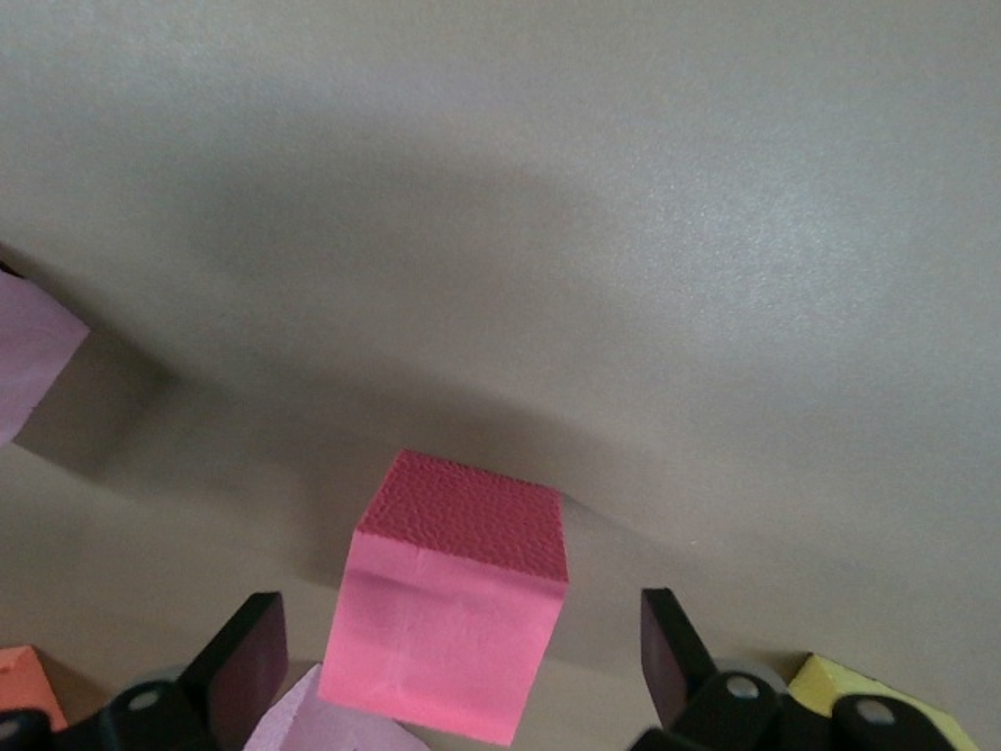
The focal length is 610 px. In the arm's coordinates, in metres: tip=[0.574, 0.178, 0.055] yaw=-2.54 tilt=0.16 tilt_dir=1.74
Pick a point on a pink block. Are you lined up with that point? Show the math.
Pink block: pixel (454, 587)
Where the gripper would land: (464, 598)
Error right in the picture: about -0.002 m
Error up in the picture: about 0.005 m
Picture right, in the arm's axes = (cos(yaw), sin(yaw)) = (cos(-2.54), sin(-2.54)) = (-0.824, -0.566)
Picture up, in the arm's axes = (-sin(yaw), cos(yaw)) = (0.566, -0.824)
Move = error right * picture right + error up * picture up = -0.002 * (-0.824, -0.566) + 0.005 * (0.566, -0.824) = (0.004, -0.003) m
Target = tip + move = (0.574, 0.178) + (0.004, -0.003) = (0.578, 0.175) m
Length of the move = sqrt(0.004^2 + (-0.003)^2) = 0.005 m
Lined up (within 0.02 m)? 0.005 < 0.02, so yes
